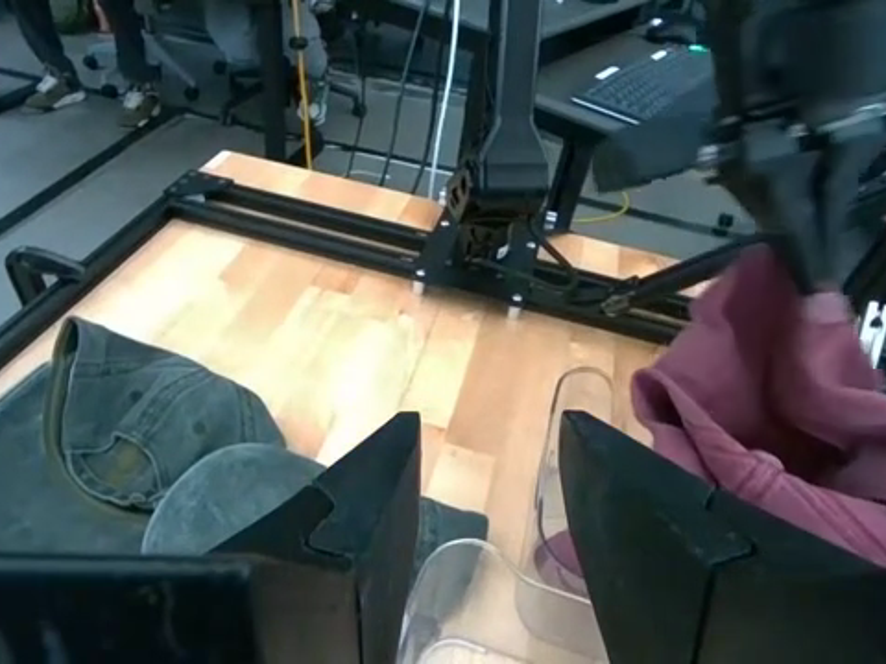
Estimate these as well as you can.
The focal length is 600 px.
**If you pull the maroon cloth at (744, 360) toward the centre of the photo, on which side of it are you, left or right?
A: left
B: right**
A: left

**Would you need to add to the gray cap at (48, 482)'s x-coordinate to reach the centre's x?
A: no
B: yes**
B: yes

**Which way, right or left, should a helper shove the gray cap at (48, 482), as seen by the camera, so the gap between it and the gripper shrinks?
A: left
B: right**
B: right

